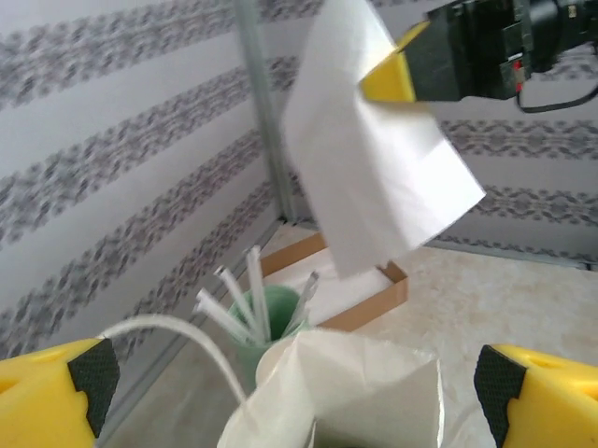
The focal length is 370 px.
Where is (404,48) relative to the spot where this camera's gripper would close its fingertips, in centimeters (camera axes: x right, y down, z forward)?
(7.5, -15.6, 15.5)

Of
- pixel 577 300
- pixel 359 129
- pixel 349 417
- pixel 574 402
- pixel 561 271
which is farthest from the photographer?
pixel 561 271

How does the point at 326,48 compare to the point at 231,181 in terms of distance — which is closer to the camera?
the point at 326,48

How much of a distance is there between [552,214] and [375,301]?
0.40m

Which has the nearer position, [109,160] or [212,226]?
[109,160]

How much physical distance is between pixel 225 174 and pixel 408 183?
21.62 inches

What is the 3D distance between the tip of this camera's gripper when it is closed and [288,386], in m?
0.23

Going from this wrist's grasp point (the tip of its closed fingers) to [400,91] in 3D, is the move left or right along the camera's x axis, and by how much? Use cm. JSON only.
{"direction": "right", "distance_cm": 7.5}

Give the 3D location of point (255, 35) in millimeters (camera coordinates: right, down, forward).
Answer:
(-76, -388, 742)

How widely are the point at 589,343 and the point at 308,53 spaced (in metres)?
0.57

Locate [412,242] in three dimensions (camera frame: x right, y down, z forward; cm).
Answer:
(9.0, 1.1, 27.7)

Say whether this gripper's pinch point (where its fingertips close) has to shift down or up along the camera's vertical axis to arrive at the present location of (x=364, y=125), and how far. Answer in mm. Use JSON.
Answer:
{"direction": "up", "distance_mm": 112}

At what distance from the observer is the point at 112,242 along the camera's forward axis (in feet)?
1.81

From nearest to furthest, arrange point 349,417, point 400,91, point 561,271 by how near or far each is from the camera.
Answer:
point 400,91, point 349,417, point 561,271

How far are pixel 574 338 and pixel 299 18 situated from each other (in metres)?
0.71

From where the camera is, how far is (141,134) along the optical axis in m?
0.57

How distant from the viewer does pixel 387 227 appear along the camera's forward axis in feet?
0.95

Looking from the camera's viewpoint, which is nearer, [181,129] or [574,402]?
[574,402]

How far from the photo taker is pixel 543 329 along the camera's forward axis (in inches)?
22.05

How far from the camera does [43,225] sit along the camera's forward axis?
0.46 m

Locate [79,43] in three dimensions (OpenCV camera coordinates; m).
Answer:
(-0.276, -0.238, 0.471)

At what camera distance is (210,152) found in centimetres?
71.9

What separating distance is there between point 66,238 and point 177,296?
9.61 inches

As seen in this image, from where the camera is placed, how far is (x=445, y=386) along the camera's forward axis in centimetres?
51.2

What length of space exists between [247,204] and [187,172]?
0.674ft

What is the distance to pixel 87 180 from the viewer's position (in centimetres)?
50.4

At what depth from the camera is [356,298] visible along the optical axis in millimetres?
656
